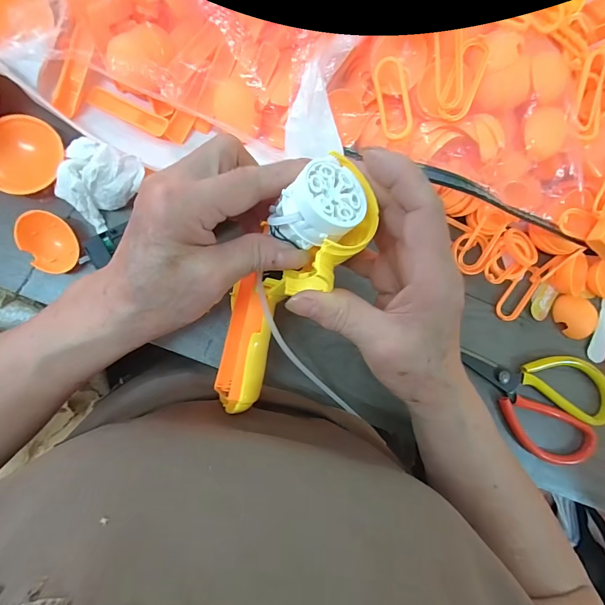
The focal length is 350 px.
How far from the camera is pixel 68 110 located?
0.255 m

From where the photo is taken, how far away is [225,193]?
0.161 meters

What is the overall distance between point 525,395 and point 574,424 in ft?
0.181

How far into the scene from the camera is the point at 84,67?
25.2 centimetres

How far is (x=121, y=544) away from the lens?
125 millimetres

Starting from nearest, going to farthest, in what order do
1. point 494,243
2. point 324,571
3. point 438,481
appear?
point 324,571, point 438,481, point 494,243

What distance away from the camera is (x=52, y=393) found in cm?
18.1

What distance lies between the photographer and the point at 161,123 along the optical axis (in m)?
0.264

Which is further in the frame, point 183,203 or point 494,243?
point 494,243

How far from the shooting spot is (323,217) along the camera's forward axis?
0.511 feet

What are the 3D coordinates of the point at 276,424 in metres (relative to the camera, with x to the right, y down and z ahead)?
(-0.016, 0.076, 0.220)

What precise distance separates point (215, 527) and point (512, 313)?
28.5cm

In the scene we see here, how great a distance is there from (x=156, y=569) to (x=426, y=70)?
307 mm

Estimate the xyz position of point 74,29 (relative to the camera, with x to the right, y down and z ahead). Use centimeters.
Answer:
(-15.9, -19.0, 24.6)

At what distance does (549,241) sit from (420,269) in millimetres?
197

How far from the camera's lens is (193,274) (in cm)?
16.1

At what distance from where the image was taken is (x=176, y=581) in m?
0.123

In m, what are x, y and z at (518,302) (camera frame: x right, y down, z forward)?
(0.189, 0.000, 0.308)

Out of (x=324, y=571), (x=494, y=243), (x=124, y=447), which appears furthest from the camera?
(x=494, y=243)

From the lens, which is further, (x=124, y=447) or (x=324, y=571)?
(x=124, y=447)

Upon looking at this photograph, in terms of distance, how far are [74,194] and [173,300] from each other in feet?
0.481

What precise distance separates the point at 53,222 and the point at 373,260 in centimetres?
22.6
